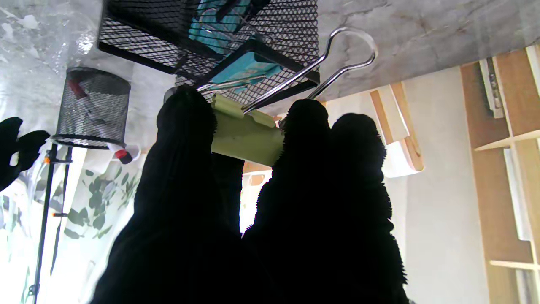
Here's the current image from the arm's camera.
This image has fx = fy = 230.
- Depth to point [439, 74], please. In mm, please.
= 296
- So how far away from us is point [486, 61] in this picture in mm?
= 265
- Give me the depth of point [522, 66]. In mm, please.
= 241
